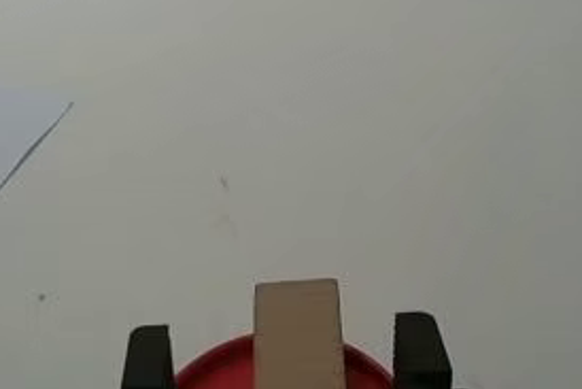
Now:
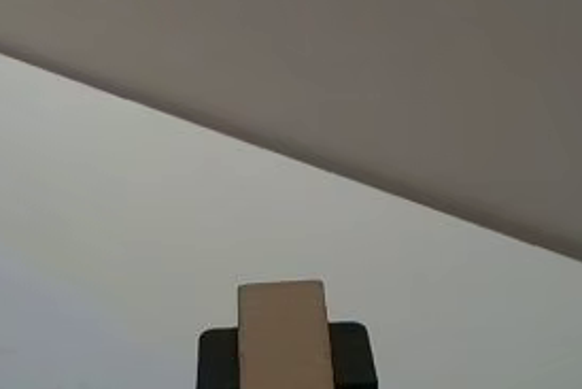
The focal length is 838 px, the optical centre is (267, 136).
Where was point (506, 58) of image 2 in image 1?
out of view
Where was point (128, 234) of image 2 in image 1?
out of view
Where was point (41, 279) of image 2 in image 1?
out of view
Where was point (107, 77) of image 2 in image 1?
out of view
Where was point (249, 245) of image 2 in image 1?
out of view
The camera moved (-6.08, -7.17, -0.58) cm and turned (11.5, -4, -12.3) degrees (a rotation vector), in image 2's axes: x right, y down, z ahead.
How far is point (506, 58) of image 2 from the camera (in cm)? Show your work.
Match in image 1: out of view, so can't triangulate
Depth by eye ≈ 39.0 cm
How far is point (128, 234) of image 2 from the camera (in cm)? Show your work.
Match in image 1: out of view, so can't triangulate
Depth by eye ≈ 39.2 cm
